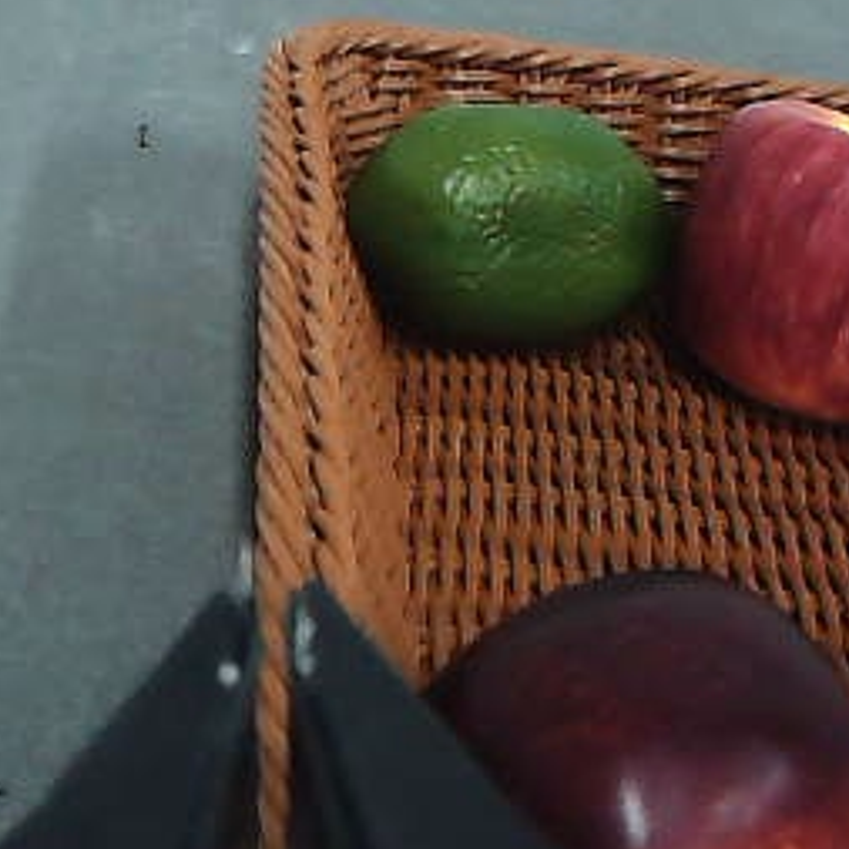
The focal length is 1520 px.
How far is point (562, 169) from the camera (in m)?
0.356
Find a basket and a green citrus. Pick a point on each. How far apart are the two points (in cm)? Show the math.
Basket: at (447, 484), depth ≈ 32.6 cm
Green citrus: at (505, 226), depth ≈ 34.9 cm
Offset across the image ≈ 5.8 cm
Depth offset = 34.9 - 32.6 = 2.3 cm
Straight-line distance = √(offset across the image² + depth offset²) = √(5.8² + 2.3²) = 6.2 cm
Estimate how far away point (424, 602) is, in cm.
29.4
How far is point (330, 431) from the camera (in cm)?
24.9
